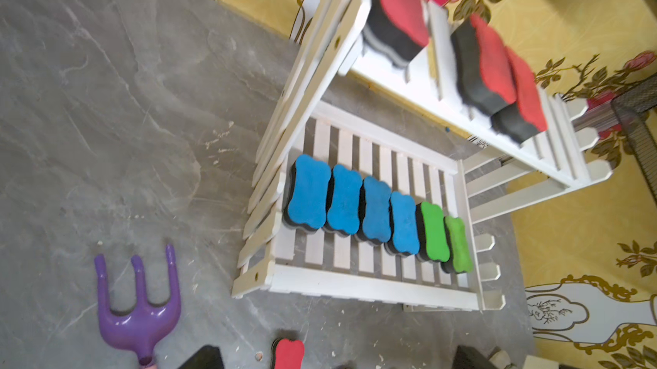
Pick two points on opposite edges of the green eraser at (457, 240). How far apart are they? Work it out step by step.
Physical span ≈ 7.0 cm
Edges: (457, 217), (457, 272)
Apparent span = 272 - 217 = 55 px
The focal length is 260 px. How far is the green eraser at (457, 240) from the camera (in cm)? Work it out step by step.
Depth = focal length × physical span / apparent span = 260 × 7.0 / 55 = 33.1 cm
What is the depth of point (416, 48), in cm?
14.8
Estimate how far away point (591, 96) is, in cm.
61.3
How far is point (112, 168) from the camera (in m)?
0.312
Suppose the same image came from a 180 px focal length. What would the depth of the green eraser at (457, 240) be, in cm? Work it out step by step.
Depth = focal length × physical span / apparent span = 180 × 7.0 / 55 = 22.9 cm
